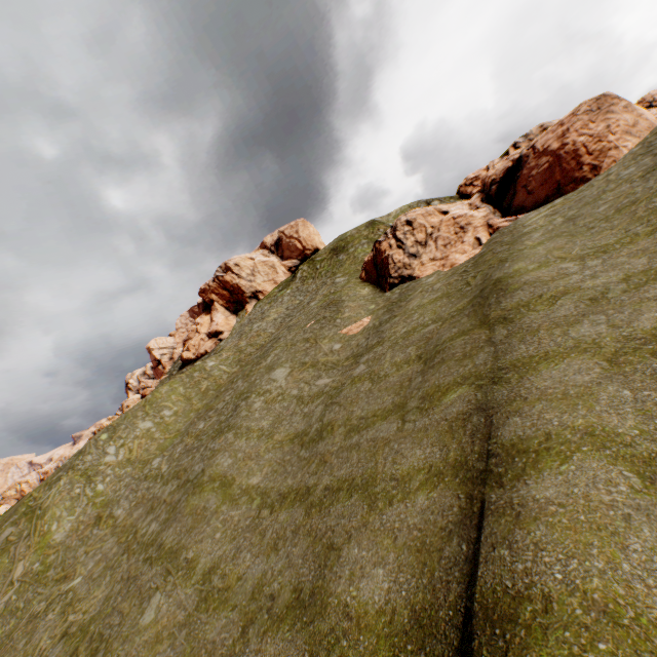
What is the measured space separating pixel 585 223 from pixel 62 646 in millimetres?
28935

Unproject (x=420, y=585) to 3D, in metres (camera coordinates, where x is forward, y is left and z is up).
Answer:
(6.17, -1.73, -4.83)

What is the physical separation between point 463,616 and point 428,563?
4.17 feet

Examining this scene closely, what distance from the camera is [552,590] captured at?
4.37 meters

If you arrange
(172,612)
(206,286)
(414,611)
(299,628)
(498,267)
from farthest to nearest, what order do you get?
(206,286), (498,267), (172,612), (299,628), (414,611)

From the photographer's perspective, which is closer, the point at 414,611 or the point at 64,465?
the point at 414,611

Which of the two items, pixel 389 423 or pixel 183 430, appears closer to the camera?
pixel 389 423

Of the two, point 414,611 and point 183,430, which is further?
point 183,430

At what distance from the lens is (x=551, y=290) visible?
37.7 ft

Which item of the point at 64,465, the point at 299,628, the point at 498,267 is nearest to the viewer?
the point at 299,628

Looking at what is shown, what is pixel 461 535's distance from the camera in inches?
250

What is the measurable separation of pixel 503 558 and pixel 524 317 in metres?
8.20

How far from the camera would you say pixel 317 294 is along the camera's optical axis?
4350 centimetres

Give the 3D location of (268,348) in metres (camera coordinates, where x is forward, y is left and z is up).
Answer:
(33.16, 6.06, -2.02)

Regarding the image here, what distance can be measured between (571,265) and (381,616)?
12.8 m

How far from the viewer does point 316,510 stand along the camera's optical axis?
34.8 feet

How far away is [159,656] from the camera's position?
31.6 ft

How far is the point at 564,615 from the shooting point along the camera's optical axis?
4.06 metres

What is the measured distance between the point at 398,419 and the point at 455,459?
11.7ft

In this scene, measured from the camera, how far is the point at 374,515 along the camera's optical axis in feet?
28.2

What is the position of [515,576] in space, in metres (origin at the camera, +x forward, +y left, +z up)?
(4.85, -2.77, -3.66)

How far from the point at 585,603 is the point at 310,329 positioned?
27.0m

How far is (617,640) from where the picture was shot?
357cm
